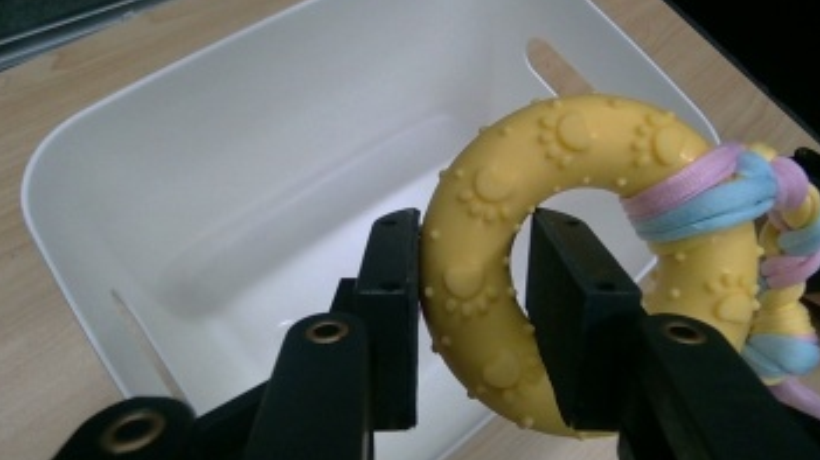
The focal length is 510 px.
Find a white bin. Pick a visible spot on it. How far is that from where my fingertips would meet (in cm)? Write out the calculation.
Where the fingertips would meet: at (471, 251), depth ~ 11.2 cm
White bin: at (220, 117), depth ~ 24.2 cm
Ahead = object depth - fingertip depth = 24.2 - 11.2 = 13.0 cm
Right of the fingertips ~ -10.8 cm
Down from the fingertips ~ -5.6 cm
Distance = sqrt(ahead**2 + right**2 + down**2) = sqrt(13.0**2 + (-10.8)**2 + (-5.6)**2) = 17.8 cm
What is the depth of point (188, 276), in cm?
30.4
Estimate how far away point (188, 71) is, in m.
0.205
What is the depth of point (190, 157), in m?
0.251
